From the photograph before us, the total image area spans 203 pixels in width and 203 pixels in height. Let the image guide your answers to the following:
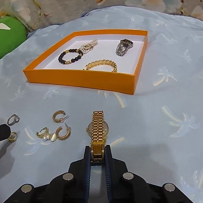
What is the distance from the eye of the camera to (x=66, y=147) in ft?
0.437

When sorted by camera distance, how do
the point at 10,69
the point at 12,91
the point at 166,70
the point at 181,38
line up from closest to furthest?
the point at 166,70 < the point at 12,91 < the point at 181,38 < the point at 10,69

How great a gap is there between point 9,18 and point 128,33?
0.651 metres

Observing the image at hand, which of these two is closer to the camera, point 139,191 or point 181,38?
point 139,191

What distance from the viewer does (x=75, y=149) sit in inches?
5.14

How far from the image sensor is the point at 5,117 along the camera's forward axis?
0.599 feet

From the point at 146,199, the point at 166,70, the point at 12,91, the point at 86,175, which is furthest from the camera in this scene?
the point at 12,91

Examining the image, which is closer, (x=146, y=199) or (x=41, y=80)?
(x=146, y=199)

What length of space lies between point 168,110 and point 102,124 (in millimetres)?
82

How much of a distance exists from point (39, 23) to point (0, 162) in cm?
64.1

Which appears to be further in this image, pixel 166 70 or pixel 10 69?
pixel 10 69

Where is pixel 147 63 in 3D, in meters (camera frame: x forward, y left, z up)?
(0.230, -0.083, 0.070)

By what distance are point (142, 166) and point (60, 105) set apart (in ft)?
0.424

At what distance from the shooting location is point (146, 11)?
371 mm

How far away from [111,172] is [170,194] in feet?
0.131

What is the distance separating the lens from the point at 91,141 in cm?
13.5

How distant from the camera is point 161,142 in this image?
0.122 metres

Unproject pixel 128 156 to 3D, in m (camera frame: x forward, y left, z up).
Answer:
(0.117, -0.026, -0.051)

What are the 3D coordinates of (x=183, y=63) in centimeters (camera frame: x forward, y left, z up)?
(22.0, -15.7, 7.8)

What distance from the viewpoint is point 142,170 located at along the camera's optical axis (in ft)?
0.344

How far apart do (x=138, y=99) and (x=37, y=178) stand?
150 mm

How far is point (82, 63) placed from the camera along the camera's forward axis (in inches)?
10.35

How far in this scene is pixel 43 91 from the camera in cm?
21.3
